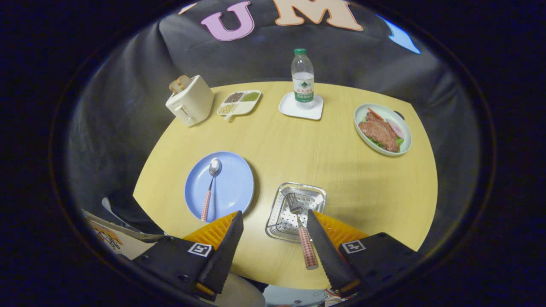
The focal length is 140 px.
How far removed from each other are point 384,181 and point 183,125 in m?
0.793

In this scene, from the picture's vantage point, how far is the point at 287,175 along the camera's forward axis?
0.328 m

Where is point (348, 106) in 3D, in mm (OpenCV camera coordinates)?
(247, -204, 399)

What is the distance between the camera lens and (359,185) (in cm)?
27.6

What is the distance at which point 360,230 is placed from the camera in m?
0.226

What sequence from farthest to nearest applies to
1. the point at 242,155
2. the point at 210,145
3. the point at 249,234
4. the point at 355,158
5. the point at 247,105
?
the point at 247,105, the point at 210,145, the point at 242,155, the point at 355,158, the point at 249,234

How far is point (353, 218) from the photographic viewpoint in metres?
0.244

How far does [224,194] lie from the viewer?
32.4 centimetres

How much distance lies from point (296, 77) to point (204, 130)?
0.393 m

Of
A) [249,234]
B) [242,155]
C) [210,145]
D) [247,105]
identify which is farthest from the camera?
[247,105]

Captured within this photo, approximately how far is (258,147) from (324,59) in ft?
1.718

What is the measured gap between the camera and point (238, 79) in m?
0.654

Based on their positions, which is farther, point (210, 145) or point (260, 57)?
point (260, 57)

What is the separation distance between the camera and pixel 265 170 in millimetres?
346

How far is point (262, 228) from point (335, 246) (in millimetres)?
242

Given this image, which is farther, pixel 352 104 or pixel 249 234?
pixel 352 104

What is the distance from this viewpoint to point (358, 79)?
445 millimetres

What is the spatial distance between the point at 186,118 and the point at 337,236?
0.615 m

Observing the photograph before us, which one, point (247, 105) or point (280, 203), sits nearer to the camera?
point (280, 203)

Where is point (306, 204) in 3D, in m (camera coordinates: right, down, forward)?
(0.065, 0.111, 0.280)

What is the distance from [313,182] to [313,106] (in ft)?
0.929

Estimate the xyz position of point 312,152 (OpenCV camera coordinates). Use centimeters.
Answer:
(9.3, -1.9, 34.4)

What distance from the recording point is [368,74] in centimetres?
39.8
